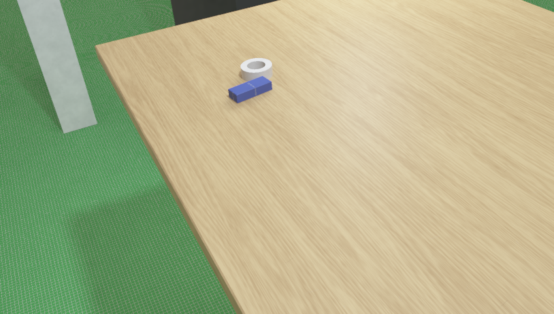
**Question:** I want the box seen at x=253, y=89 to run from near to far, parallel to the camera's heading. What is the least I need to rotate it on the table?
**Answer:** 58°.

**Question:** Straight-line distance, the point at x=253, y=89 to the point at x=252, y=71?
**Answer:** 5 cm.

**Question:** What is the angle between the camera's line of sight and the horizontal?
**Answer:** 36°.

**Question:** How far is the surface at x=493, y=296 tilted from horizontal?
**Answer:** 0°.

